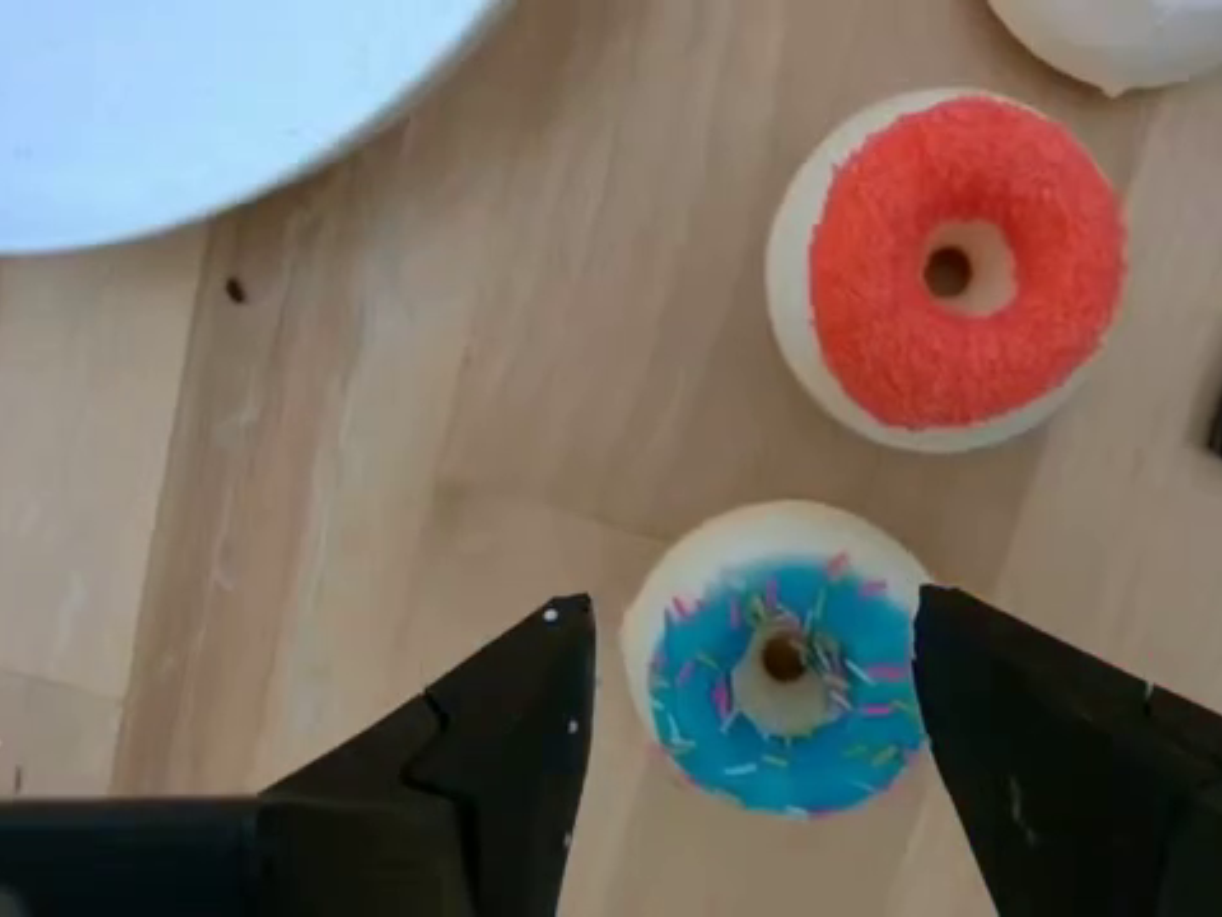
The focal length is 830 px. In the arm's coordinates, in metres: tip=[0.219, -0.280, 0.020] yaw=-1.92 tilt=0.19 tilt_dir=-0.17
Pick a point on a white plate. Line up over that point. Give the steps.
White plate: at (67, 123)
Going straight down, the gripper lands at: (742, 579)
Offset right in the picture ~ -0.105 m
Offset up in the picture ~ 0.069 m
Picture right, in the arm's axes = (cos(yaw), sin(yaw)) = (cos(-1.92), sin(-1.92)) = (-0.342, -0.940)
Picture up, in the arm's axes = (-sin(yaw), cos(yaw)) = (0.940, -0.342)
Move = offset right * picture right + offset up * picture up = -0.105 * (-0.342, -0.940) + 0.069 * (0.940, -0.342) = (0.101, 0.075) m
Goal = tip + move = (0.219, -0.280) + (0.101, 0.075) = (0.320, -0.205) m
Length of the move = sqrt(0.101**2 + 0.075**2) = 0.126 m
Lined up before moving (within 0.02 m)? 0.126 >= 0.02, so no
